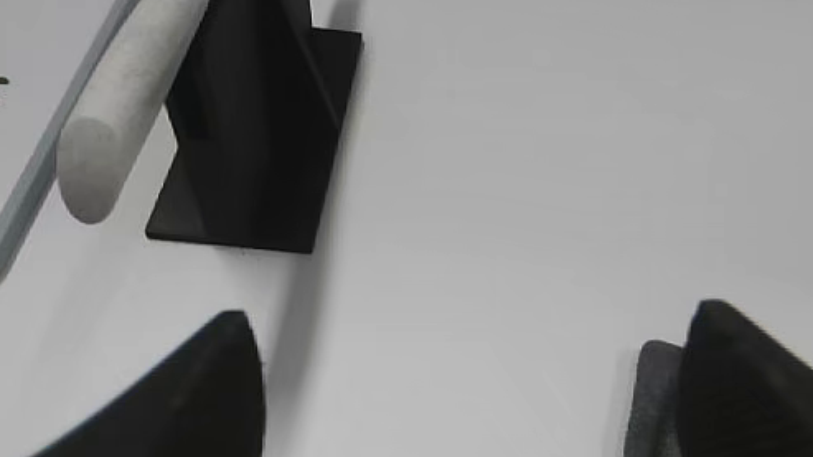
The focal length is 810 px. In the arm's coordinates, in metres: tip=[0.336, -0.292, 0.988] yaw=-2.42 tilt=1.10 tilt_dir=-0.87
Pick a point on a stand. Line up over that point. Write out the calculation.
Stand: at (259, 88)
Spot straight below the gripper: below the picture
Offset right in the picture ~ -0.090 m
Offset up in the picture ~ 0.222 m
Picture right, in the arm's axes = (cos(yaw), sin(yaw)) = (cos(-2.42), sin(-2.42)) = (-0.751, -0.661)
Picture up, in the arm's axes = (-sin(yaw), cos(yaw)) = (0.661, -0.751)
Move = offset right * picture right + offset up * picture up = -0.090 * (-0.751, -0.661) + 0.222 * (0.661, -0.751) = (0.214, -0.107) m
Goal = tip + move = (0.336, -0.292) + (0.214, -0.107) = (0.550, -0.399) m
Distance to move = sqrt(0.214**2 + (-0.107)**2) = 0.239 m
Lined up before moving (within 0.02 m)? 0.239 >= 0.02, so no
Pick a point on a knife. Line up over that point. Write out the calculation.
Knife: at (131, 71)
Spot straight below the gripper: below the picture
Offset right in the picture ~ -0.101 m
Offset up in the picture ~ 0.133 m
Picture right, in the arm's axes = (cos(yaw), sin(yaw)) = (cos(-2.42), sin(-2.42)) = (-0.751, -0.661)
Picture up, in the arm's axes = (-sin(yaw), cos(yaw)) = (0.661, -0.751)
Move = offset right * picture right + offset up * picture up = -0.101 * (-0.751, -0.661) + 0.133 * (0.661, -0.751) = (0.164, -0.033) m
Goal = tip + move = (0.336, -0.292) + (0.164, -0.033) = (0.500, -0.325) m
Distance to move = sqrt(0.164**2 + (-0.033)**2) = 0.167 m
Lined up before moving (within 0.02 m)? 0.167 >= 0.02, so no
